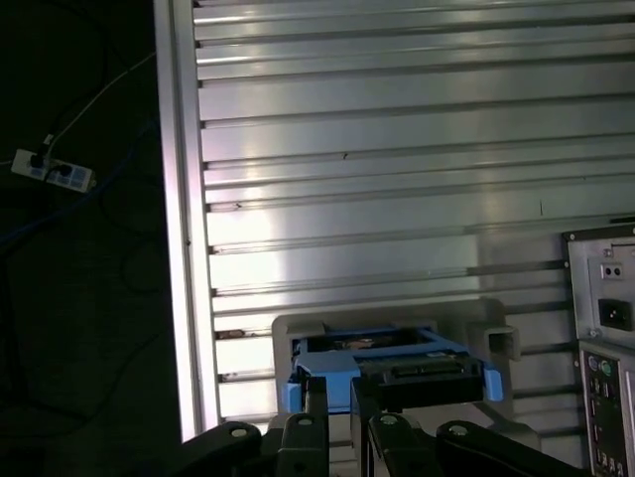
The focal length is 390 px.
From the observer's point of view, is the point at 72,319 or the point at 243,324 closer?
the point at 243,324

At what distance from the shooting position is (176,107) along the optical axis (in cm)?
37.4

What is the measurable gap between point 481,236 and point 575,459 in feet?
0.750

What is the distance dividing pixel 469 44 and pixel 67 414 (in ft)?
4.518

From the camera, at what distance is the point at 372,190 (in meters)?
0.375

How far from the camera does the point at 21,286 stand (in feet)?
3.824

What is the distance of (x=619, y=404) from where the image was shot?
31.9 centimetres

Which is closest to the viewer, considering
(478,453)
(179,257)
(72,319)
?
(478,453)

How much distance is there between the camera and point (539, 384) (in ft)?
1.211

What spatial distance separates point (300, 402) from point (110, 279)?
1148 millimetres

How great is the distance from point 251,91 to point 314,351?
24.7cm

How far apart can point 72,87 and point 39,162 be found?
25.3 centimetres

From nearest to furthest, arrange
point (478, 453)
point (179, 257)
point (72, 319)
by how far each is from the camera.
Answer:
point (478, 453), point (179, 257), point (72, 319)

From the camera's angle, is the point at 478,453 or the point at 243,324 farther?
the point at 243,324

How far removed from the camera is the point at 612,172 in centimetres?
37.9

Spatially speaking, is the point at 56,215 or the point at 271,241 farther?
the point at 56,215

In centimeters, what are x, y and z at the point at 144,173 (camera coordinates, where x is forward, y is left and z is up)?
(119.3, 52.2, 21.6)

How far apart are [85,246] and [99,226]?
75 millimetres

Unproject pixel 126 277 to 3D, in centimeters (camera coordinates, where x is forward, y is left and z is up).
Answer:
(117.8, 57.0, -10.1)

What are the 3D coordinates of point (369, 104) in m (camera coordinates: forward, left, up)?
(0.378, -0.052, 0.134)

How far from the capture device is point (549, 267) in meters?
0.375

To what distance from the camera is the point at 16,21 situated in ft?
3.958

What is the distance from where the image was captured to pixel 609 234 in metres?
0.312
